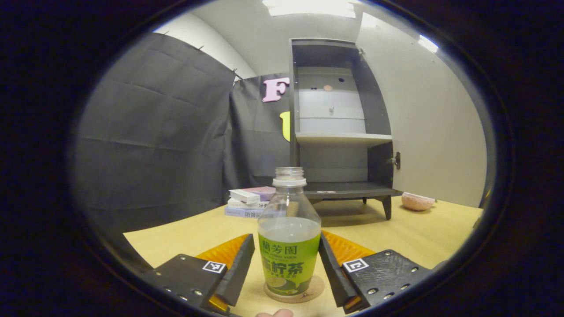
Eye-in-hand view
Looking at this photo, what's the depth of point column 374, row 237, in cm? 29.9
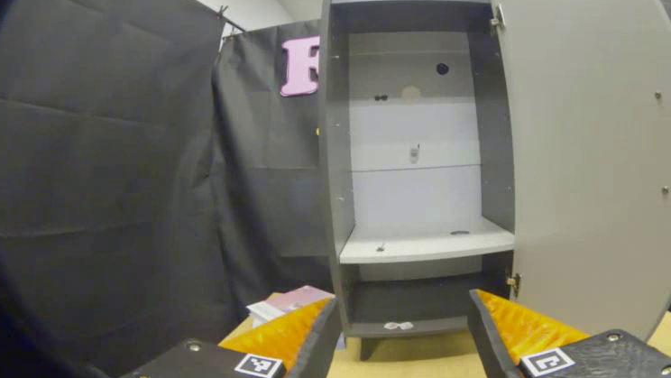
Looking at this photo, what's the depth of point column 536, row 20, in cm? 30.6
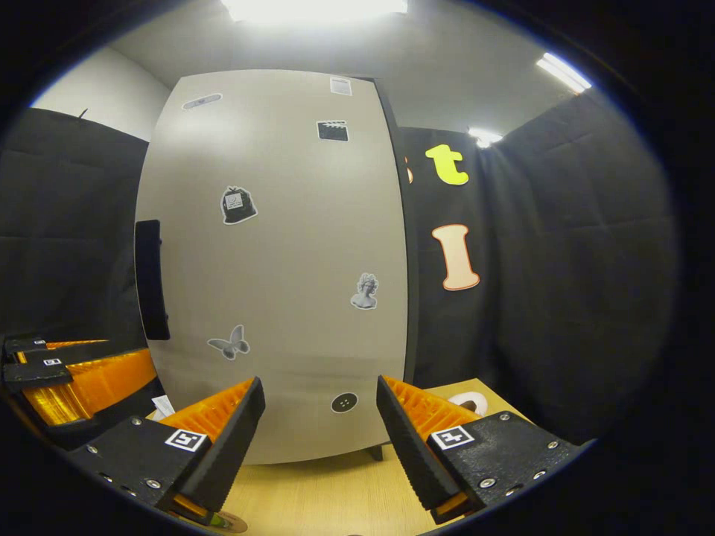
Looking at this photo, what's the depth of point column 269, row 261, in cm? 18.8
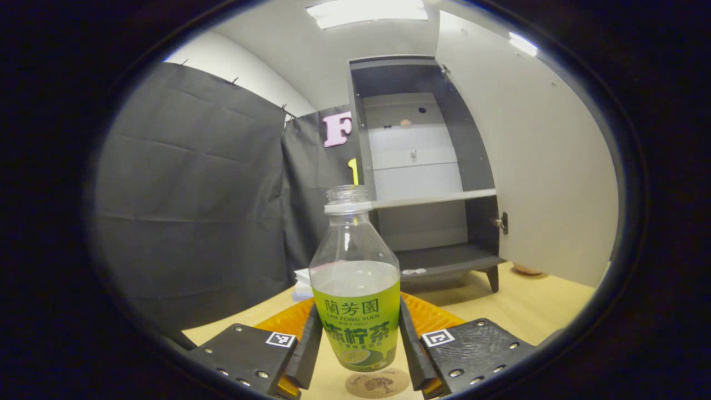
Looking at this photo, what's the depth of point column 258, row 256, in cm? 88.6
